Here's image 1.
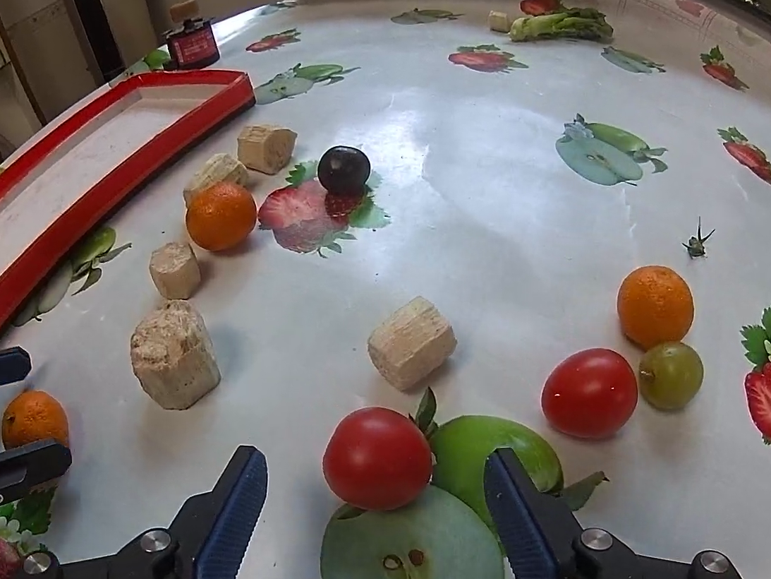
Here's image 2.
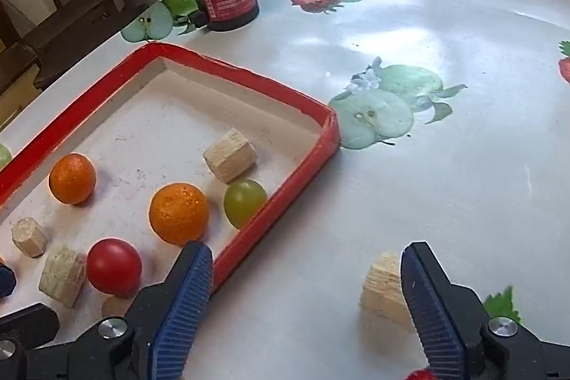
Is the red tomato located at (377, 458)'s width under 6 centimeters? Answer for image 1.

yes

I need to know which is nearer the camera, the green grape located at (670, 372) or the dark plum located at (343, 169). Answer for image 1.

The green grape sits closer.

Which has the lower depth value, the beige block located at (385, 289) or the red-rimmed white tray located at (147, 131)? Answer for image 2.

Going with the beige block.

